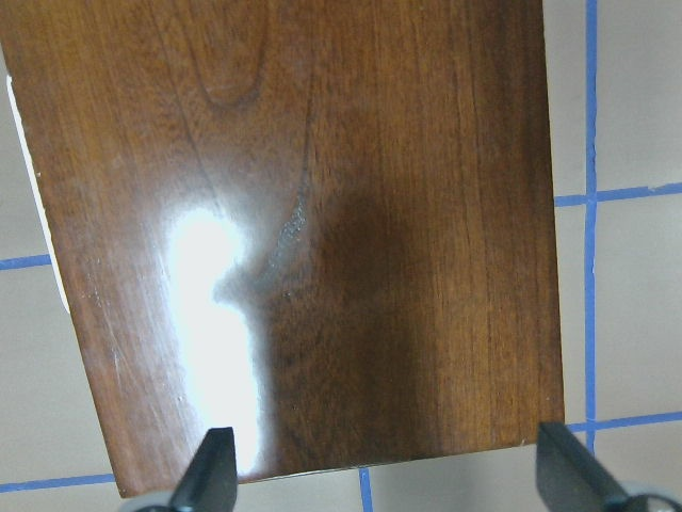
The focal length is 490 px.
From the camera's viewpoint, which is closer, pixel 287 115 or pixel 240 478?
pixel 287 115

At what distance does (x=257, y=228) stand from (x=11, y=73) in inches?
5.44

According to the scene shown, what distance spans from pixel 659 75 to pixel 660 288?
20.4cm

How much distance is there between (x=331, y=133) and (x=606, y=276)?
36.8cm

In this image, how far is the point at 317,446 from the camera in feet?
0.92

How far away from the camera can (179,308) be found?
26.2 cm

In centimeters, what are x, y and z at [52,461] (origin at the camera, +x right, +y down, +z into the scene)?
(-30.5, 21.3, 51.5)

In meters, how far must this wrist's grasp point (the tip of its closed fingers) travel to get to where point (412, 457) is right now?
0.14

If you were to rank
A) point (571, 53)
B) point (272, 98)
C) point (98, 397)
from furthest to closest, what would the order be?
point (571, 53) > point (98, 397) > point (272, 98)

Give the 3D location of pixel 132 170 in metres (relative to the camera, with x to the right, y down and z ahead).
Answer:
(-0.106, -0.044, 0.247)

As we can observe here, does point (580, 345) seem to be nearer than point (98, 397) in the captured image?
No

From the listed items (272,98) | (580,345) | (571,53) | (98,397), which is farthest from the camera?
(580,345)

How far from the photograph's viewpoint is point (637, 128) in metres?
0.46

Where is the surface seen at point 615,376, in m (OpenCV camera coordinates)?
(0.280, 0.122, 0.510)

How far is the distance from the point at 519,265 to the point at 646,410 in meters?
0.38

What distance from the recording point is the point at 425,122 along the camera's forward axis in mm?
246

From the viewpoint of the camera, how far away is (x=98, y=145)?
0.24m

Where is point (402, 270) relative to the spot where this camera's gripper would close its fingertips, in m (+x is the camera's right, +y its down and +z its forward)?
(0.018, -0.051, 0.101)

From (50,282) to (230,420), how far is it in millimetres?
306

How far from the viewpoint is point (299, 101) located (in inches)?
9.55

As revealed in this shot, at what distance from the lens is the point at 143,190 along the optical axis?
24.9 cm

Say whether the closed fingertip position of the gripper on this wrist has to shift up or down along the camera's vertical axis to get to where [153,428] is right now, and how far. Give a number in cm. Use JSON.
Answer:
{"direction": "down", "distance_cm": 3.7}

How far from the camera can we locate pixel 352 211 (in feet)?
0.83

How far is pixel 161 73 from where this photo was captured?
238 millimetres

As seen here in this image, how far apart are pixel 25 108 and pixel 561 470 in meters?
0.27

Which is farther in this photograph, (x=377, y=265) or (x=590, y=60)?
(x=590, y=60)

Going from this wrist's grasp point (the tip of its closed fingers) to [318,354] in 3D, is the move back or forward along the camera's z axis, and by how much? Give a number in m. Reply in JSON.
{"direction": "forward", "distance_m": 0.109}
